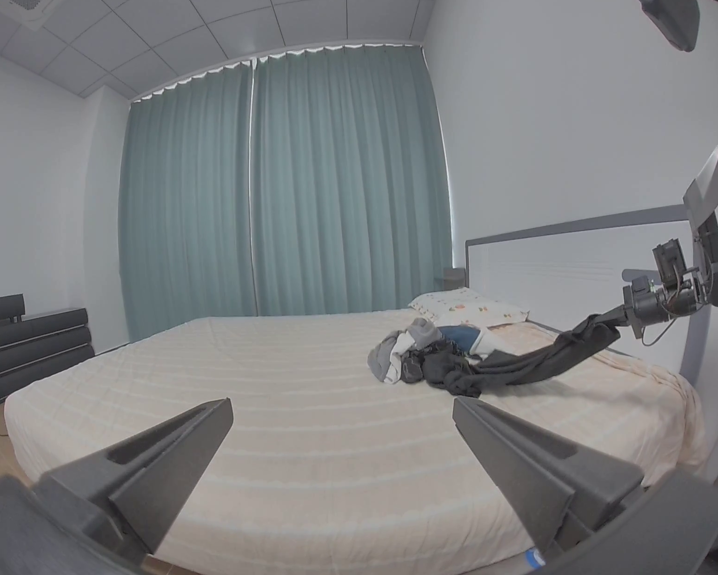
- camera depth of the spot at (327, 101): 71.6 in
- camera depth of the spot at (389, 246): 78.0 in
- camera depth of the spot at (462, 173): 64.8 in
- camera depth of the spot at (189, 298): 76.9 in
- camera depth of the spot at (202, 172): 72.2 in
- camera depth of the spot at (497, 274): 51.3 in
